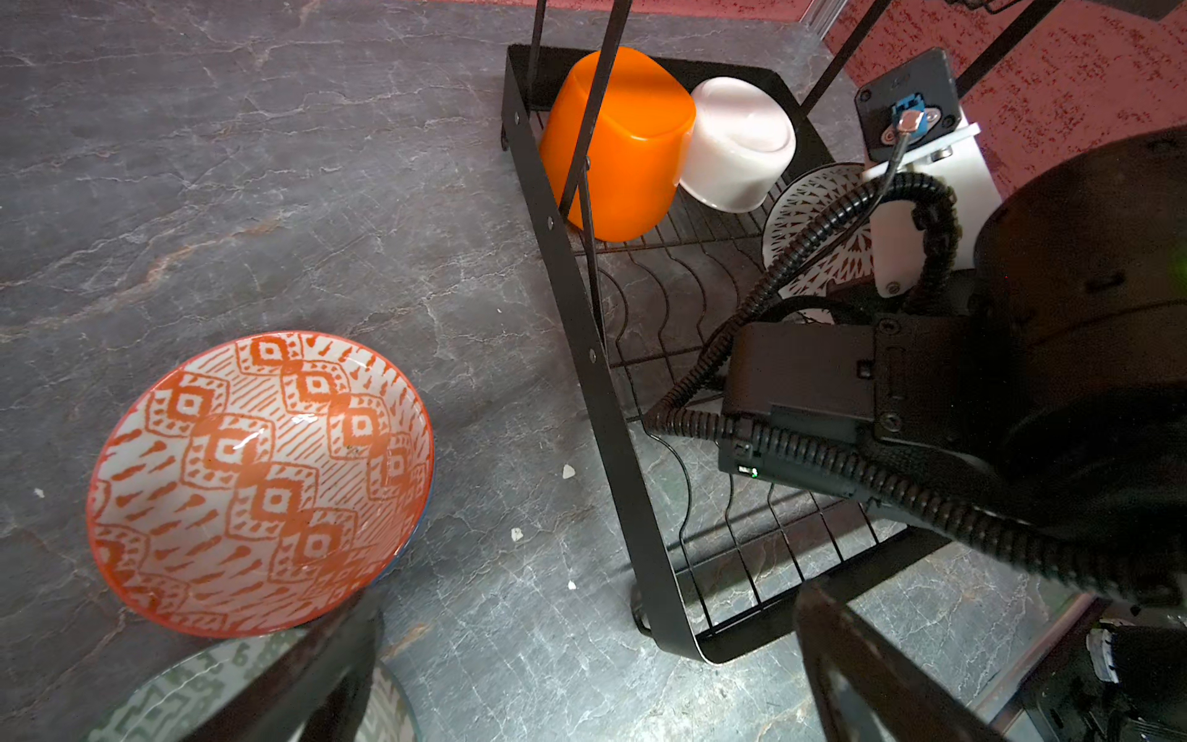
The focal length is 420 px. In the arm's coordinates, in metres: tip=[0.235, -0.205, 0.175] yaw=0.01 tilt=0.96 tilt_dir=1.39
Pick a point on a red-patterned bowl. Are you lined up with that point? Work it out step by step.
Red-patterned bowl: at (257, 481)
Going straight down, the gripper lands at: (510, 601)
Gap right in the picture: about -0.129 m
Gap up in the picture: about 0.051 m
Picture right, in the arm's axes = (cos(yaw), sin(yaw)) = (cos(0.01), sin(0.01)) = (1.000, 0.010)
Picture up, in the arm's axes = (-sin(yaw), cos(yaw)) = (-0.010, 1.000)
Move = gap right * picture right + gap up * picture up = -0.129 * (1.000, 0.010) + 0.051 * (-0.010, 1.000) = (-0.130, 0.050) m
New position = tip + move = (0.235, -0.205) + (-0.130, 0.050) = (0.105, -0.155) m
Distance to move = sqrt((-0.130)^2 + 0.050^2) = 0.139 m
Lined up (within 0.02 m)? 0.139 >= 0.02, so no
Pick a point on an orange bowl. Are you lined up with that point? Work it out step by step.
Orange bowl: at (617, 147)
Going straight down, the gripper lands at: (510, 601)
Gap right in the picture: about 0.042 m
Gap up in the picture: about 0.246 m
Picture right, in the arm's axes = (cos(yaw), sin(yaw)) = (cos(0.01), sin(0.01)) = (1.000, 0.010)
Picture up, in the arm's axes = (-sin(yaw), cos(yaw)) = (-0.010, 1.000)
Move = gap right * picture right + gap up * picture up = 0.042 * (1.000, 0.010) + 0.246 * (-0.010, 1.000) = (0.040, 0.246) m
New position = tip + move = (0.235, -0.205) + (0.040, 0.246) = (0.275, 0.041) m
Distance to move = sqrt(0.040^2 + 0.246^2) = 0.249 m
Lined up (within 0.02 m)? 0.249 >= 0.02, so no
